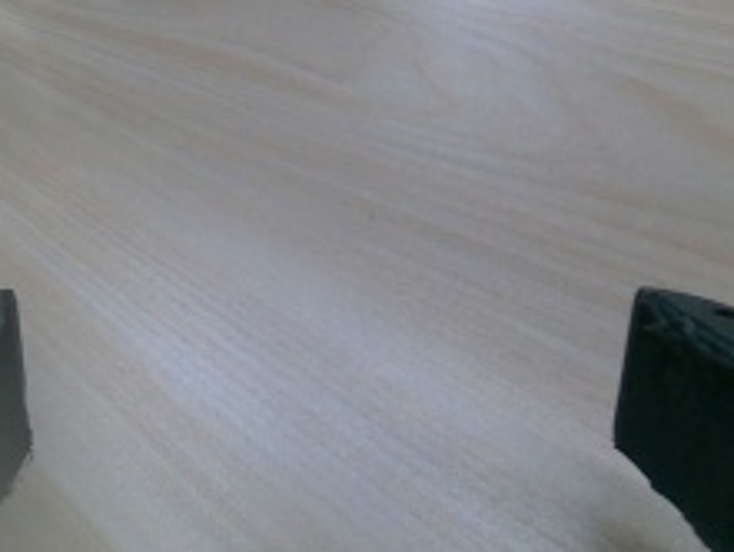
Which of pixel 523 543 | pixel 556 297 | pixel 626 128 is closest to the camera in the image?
pixel 523 543

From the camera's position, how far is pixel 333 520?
0.130 m

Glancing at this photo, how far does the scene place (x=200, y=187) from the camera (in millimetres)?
186

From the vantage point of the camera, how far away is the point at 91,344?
0.163 m

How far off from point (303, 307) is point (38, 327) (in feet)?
0.223

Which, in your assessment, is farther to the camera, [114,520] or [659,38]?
[659,38]

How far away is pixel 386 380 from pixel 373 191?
0.051 m

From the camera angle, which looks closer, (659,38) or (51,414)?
(51,414)

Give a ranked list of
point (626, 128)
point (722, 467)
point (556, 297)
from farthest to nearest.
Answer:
point (626, 128)
point (556, 297)
point (722, 467)

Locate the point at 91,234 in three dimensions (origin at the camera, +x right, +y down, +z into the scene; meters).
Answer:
(-0.073, -0.011, 0.184)

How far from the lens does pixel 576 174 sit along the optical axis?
0.544ft

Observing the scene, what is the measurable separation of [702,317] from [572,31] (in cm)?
12.7

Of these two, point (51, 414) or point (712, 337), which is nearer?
point (712, 337)

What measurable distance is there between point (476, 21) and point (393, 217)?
7.0 centimetres

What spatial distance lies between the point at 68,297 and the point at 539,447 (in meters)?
0.115

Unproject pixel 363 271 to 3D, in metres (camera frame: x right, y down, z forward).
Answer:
(-0.001, -0.001, 0.161)

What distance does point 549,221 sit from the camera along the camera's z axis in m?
0.160

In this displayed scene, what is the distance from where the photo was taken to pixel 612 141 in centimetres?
16.9

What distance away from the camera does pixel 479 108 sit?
18.4 cm

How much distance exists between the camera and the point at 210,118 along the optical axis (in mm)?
202

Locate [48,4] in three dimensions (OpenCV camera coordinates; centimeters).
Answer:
(-12.2, -10.4, 26.2)

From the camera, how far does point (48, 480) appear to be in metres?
0.144

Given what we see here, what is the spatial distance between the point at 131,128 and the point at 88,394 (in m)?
0.088
